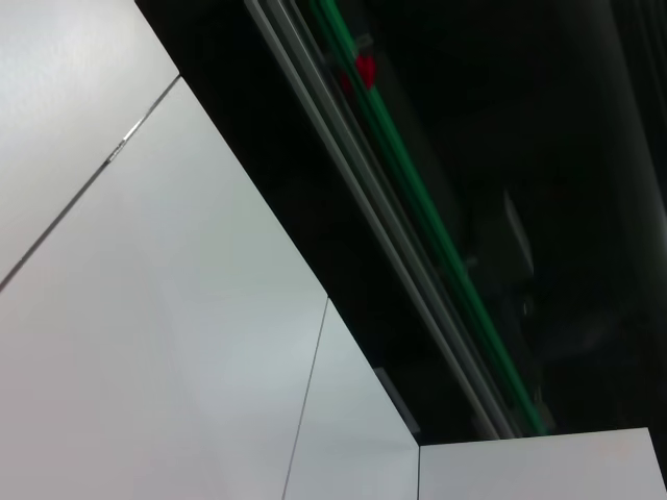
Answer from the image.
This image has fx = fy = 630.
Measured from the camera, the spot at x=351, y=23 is 218 centimeters away.
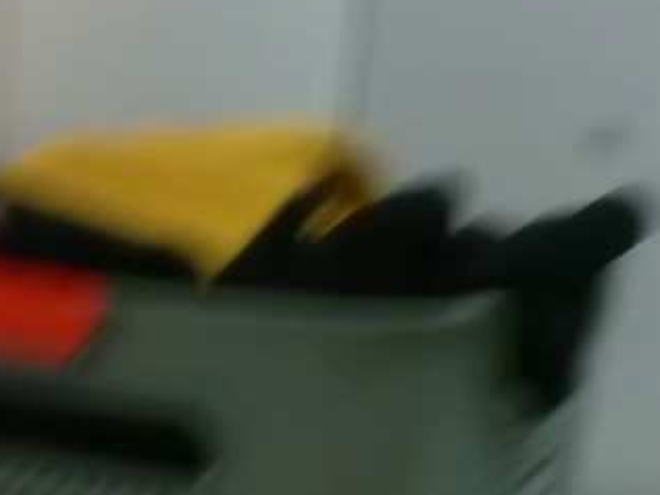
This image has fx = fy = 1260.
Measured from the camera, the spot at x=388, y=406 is 43 centimeters away.
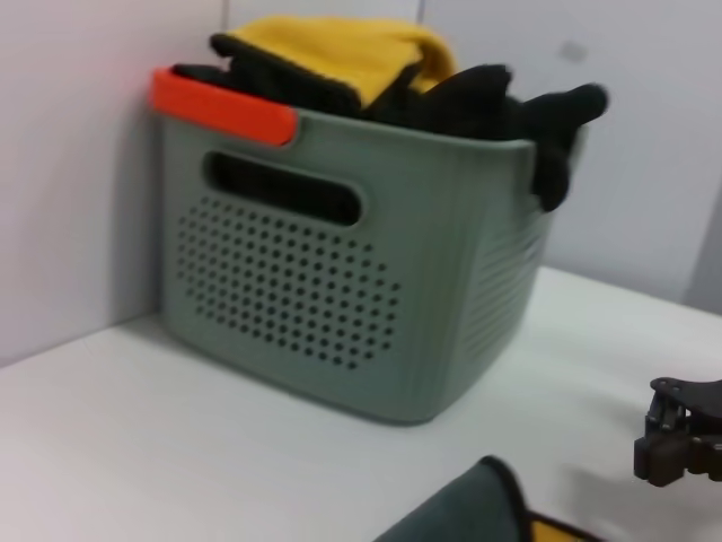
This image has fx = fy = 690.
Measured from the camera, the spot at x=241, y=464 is 39 centimeters away.
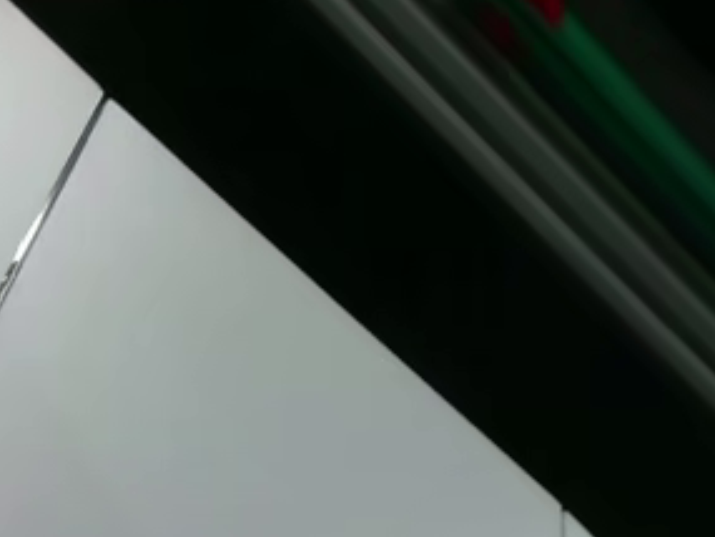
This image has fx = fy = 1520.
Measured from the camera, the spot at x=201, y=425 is 77 centimeters away.
